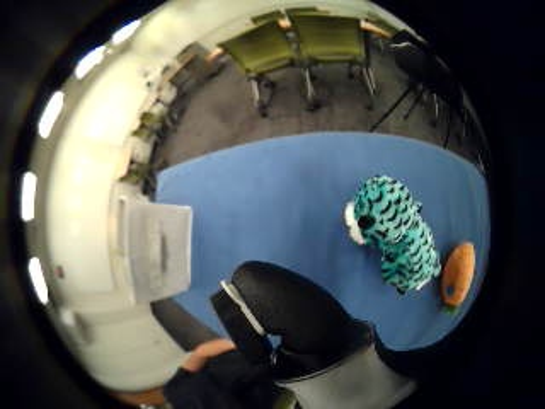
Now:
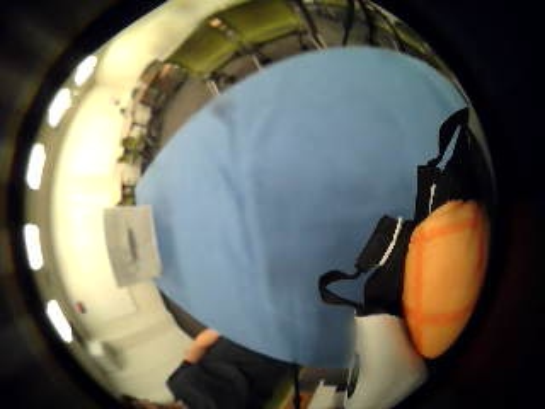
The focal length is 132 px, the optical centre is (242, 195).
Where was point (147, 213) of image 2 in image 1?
[189, 222]
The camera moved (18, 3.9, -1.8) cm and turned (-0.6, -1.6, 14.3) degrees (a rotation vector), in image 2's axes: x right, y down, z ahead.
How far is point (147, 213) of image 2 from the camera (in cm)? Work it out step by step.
In image 1: (189, 222)
Lens distortion: too large to triangulate
Depth by eye ≈ 33.9 cm
